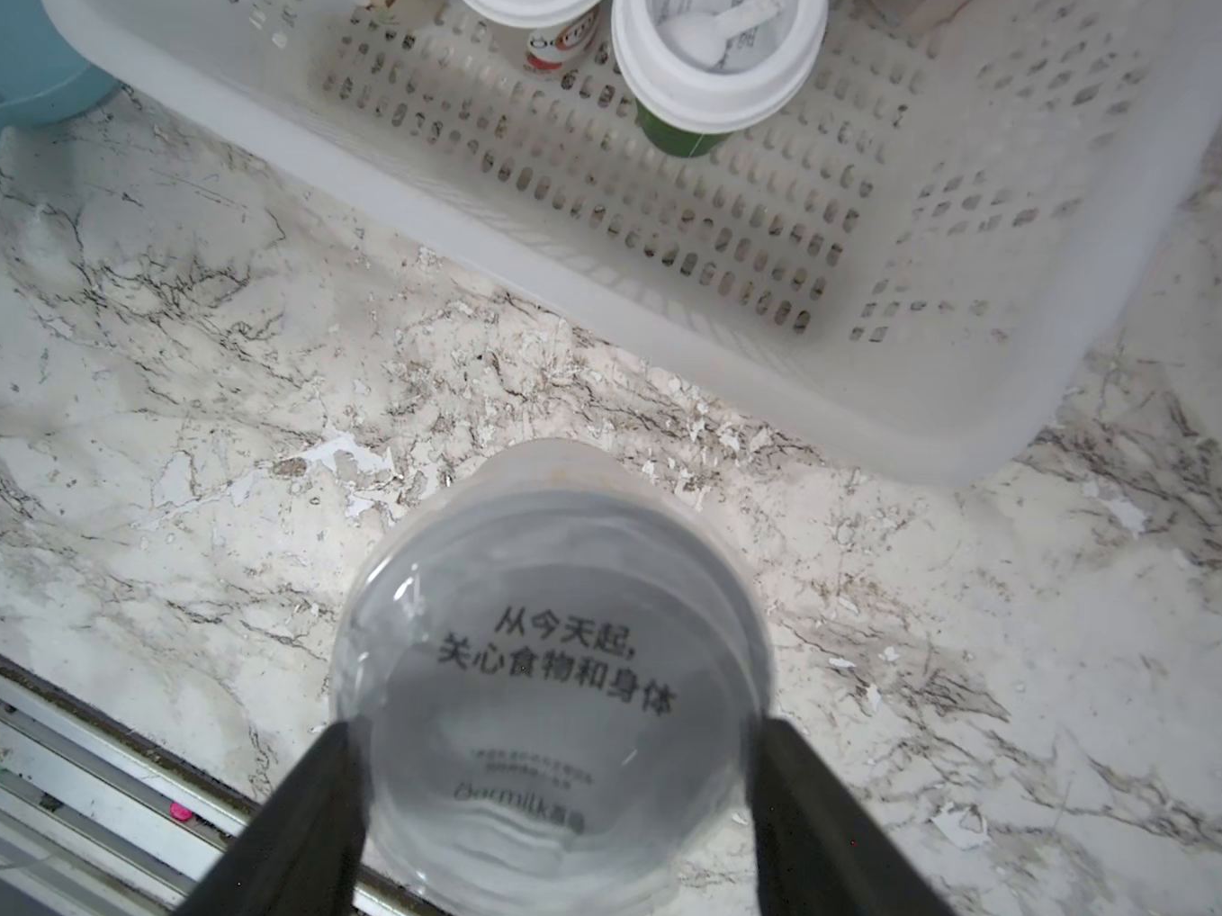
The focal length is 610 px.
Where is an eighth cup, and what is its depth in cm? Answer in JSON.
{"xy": [548, 632], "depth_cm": 8.4}
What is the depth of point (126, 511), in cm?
30.9
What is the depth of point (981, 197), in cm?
22.7
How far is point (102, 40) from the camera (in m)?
0.187
